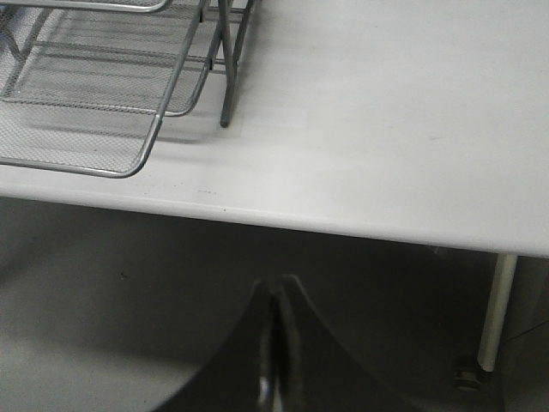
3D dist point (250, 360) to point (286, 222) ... 0.369 m
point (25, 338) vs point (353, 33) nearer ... point (353, 33)
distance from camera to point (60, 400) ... 1.072 m
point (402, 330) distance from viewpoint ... 1.096 m
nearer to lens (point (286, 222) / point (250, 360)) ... point (250, 360)
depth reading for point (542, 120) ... 0.495 m
